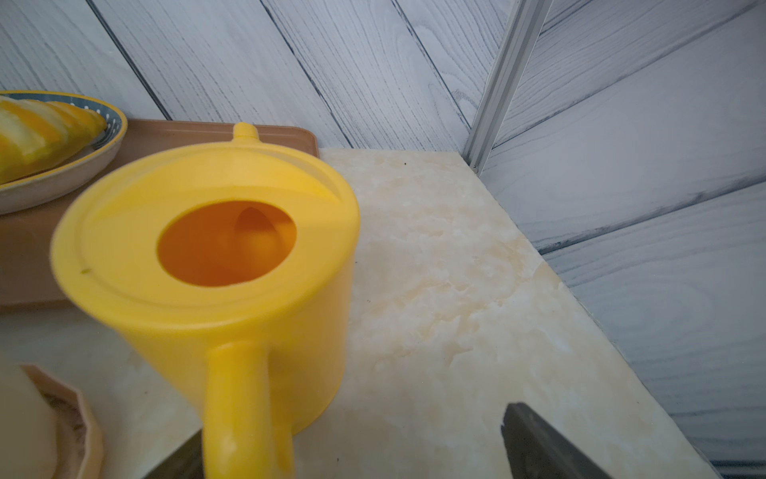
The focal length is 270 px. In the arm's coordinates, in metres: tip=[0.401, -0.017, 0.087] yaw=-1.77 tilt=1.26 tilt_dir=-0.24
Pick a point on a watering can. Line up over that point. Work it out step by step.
Watering can: at (124, 270)
Going straight down, the gripper lands at: (362, 458)
Error right in the image ≈ -0.074 m
Error up in the image ≈ 0.016 m
Image right, in the arm's axes = (cos(yaw), sin(yaw)) = (cos(-1.77), sin(-1.77)) = (-0.198, -0.980)
Image up, in the arm's axes = (-sin(yaw), cos(yaw)) = (0.980, -0.198)
Move = error right · image right + error up · image up = -0.074 · (-0.198, -0.980) + 0.016 · (0.980, -0.198) = (0.030, 0.069) m
Target = tip + move = (0.401, -0.017) + (0.030, 0.069) = (0.431, 0.052) m
Length of the move = √(0.030² + 0.069²) = 0.075 m
Lined up to begin with (within 0.02 m)? 0.075 ≥ 0.02, so no
